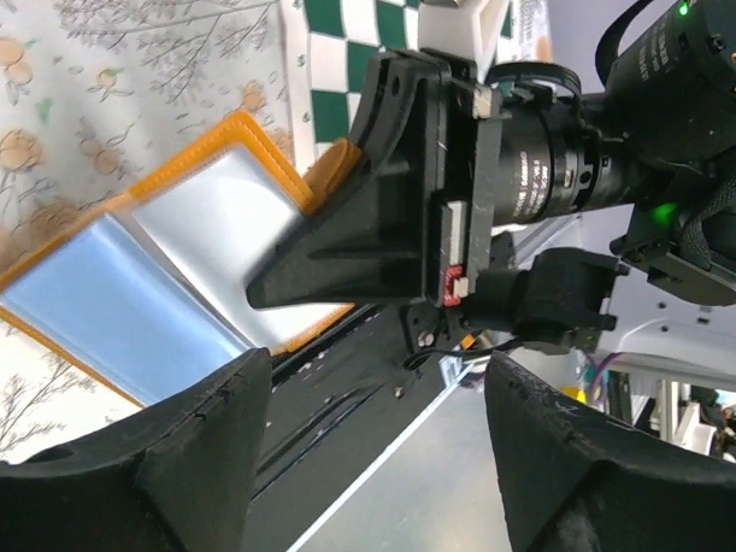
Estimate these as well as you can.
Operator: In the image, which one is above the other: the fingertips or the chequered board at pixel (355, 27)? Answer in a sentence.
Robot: The chequered board at pixel (355, 27) appears above the fingertips in the image.
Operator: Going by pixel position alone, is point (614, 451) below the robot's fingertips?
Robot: Yes.
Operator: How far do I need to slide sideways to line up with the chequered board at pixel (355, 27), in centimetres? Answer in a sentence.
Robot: With respect to the gripper tips, the lateral displacement of the chequered board at pixel (355, 27) is 1.8 cm left.
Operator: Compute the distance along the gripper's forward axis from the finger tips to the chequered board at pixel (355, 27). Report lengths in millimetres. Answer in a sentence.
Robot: Projected onto the approach axis, the distance from the fingertips to the chequered board at pixel (355, 27) comes to 323 mm.
